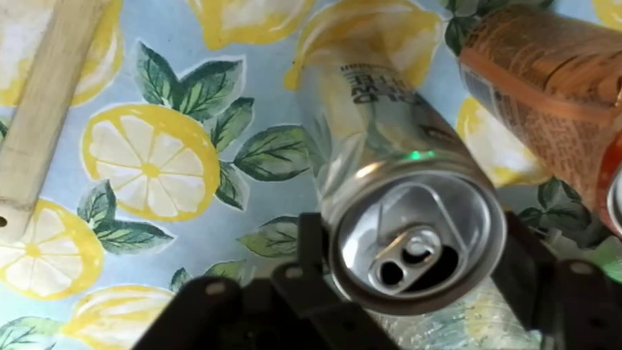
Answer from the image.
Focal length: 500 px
Could you check which is nearer to the camera, the surface at column 147, row 181 or the surface at column 547, row 149?
The surface at column 547, row 149 is closer to the camera.
Please tell me the depth of the surface at column 99, row 307 as seen from the camera.
Somewhere near 13.5 in.
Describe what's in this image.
A wrist camera looks down at an opened silver can between black gripper fingers, with an orange-brown can on the right and a wooden stick or handle on the left, over a light blue surface printed with lemons and leaves.
How far away does the point seen at column 47, row 87 sit from the point where this was shot?
About 10.5 in.
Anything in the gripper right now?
The black gripper fingers are around an opened silver drink can.
